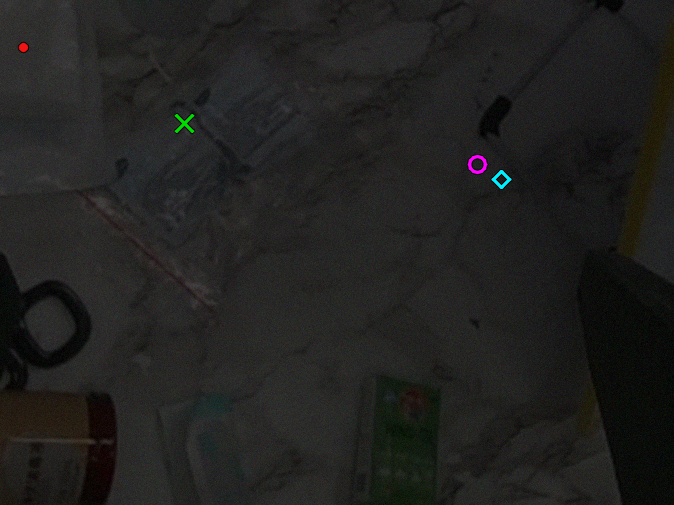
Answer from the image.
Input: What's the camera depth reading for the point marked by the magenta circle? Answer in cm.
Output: Roughly 51.6 centimeters.
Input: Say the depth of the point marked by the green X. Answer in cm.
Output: It's roughly 43.4 centimeters from the lens.
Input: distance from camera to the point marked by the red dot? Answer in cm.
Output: It's 40.2 centimeters away.
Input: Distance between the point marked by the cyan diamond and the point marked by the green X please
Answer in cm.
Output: About 18.3 centimeters.
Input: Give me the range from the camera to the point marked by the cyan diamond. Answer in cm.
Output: The point marked by the cyan diamond sits about 52.1 centimeters away.
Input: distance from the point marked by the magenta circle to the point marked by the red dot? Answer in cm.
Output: Around 24.2 centimeters.
